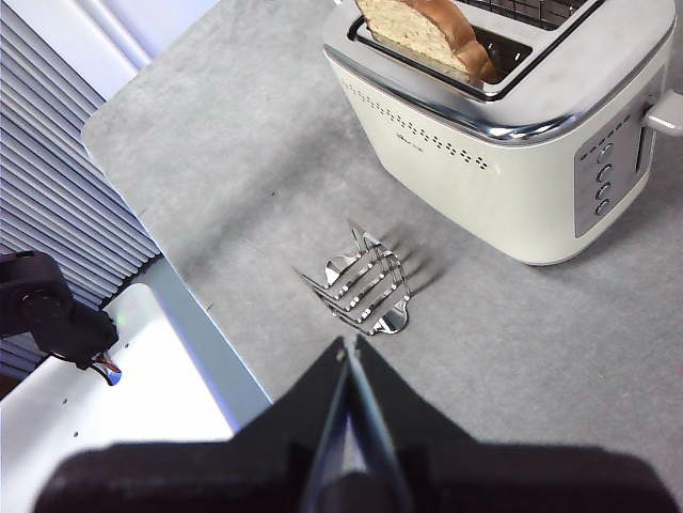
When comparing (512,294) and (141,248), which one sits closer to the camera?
(512,294)

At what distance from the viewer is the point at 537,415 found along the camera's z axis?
36.9 centimetres

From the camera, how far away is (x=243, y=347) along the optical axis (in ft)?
1.644

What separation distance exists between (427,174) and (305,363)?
0.696 feet

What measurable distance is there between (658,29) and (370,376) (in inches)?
11.67

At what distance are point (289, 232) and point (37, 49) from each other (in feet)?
3.600

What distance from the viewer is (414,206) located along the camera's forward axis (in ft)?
1.668

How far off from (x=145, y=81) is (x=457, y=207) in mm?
683

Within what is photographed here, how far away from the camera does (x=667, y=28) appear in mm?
281

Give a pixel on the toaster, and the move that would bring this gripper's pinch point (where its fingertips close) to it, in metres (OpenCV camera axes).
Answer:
[512, 128], offset (0.095, -0.104, 0.161)

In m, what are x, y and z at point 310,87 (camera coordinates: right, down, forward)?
(-0.056, -0.235, 0.675)

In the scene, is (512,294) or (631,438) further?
(512,294)

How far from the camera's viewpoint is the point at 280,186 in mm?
601

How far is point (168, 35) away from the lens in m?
1.384

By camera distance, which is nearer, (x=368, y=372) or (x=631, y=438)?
(x=368, y=372)

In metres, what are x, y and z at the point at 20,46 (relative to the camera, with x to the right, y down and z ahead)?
(-0.820, -0.519, 1.195)

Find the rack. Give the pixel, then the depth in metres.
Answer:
[365, 282], 0.485 metres

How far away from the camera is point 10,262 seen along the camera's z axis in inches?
17.89

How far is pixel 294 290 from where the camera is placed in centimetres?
51.4
